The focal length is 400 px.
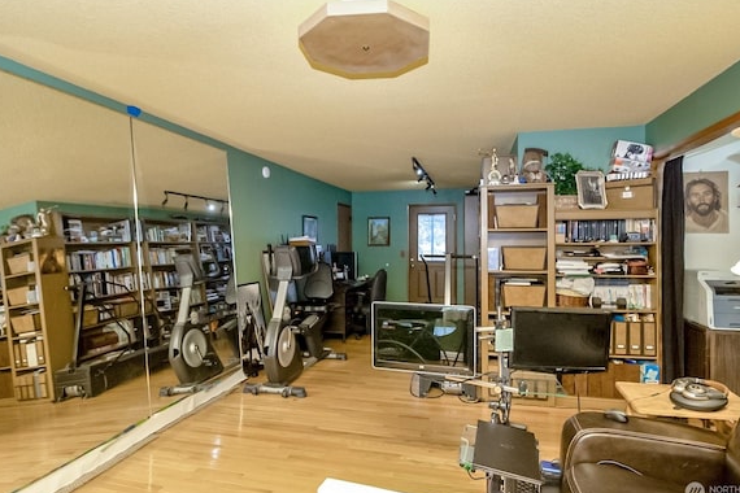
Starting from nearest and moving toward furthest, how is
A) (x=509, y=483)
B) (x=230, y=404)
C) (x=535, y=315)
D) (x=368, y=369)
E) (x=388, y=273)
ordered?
(x=509, y=483), (x=535, y=315), (x=230, y=404), (x=368, y=369), (x=388, y=273)

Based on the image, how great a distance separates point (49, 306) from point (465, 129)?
3.25m

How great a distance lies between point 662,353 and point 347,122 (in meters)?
3.14

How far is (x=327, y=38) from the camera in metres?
1.66

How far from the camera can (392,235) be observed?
7654mm

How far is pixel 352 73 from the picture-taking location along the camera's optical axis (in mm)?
1982

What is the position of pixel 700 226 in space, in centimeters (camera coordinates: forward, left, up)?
(346, -285, 18)

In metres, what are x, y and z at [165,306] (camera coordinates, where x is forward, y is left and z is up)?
(3.20, 1.65, -0.48)

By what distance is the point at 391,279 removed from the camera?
301 inches

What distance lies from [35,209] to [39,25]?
1019 mm

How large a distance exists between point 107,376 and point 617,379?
3.87 meters

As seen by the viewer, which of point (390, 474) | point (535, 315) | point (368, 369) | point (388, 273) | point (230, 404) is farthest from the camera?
point (388, 273)

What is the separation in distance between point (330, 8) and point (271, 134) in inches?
86.0

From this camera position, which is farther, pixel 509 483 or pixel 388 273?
pixel 388 273

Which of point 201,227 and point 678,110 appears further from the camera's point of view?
point 201,227

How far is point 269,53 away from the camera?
2032 mm

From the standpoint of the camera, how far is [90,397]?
2.52m

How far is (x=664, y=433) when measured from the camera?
168 centimetres

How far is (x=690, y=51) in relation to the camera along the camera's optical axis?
206 centimetres

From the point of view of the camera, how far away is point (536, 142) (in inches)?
142

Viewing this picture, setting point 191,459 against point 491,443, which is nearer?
point 491,443

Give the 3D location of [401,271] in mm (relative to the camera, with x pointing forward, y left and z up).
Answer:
(7601, -605, -474)

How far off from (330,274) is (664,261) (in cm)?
341
